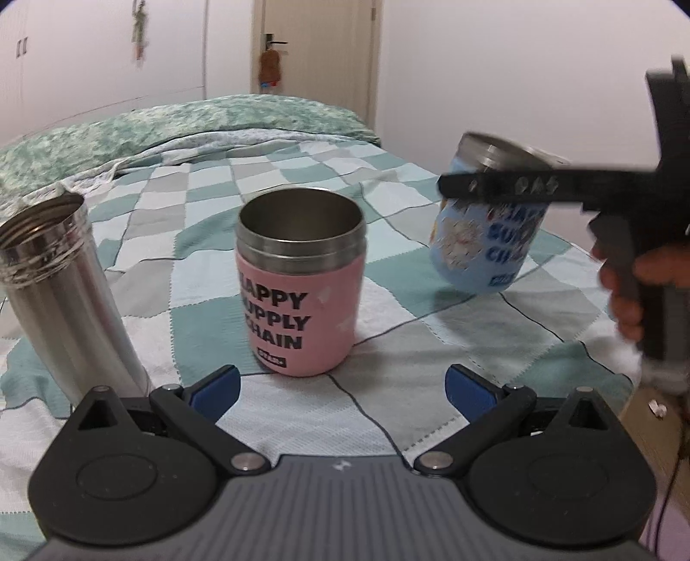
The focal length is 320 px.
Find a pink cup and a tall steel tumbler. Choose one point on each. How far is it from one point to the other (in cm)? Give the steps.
Pink cup: at (300, 252), depth ~ 16.0 cm
Tall steel tumbler: at (70, 330), depth ~ 11.7 cm
Offset in the image plane ~ 12.2 cm
Depth offset = 16.0 - 11.7 = 4.3 cm
Total distance = sqrt(offset in the image plane**2 + depth offset**2) = sqrt(12.2**2 + 4.3**2) = 12.9 cm
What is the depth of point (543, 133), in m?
1.13
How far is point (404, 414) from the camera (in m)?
0.19
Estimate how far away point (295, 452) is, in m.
0.17
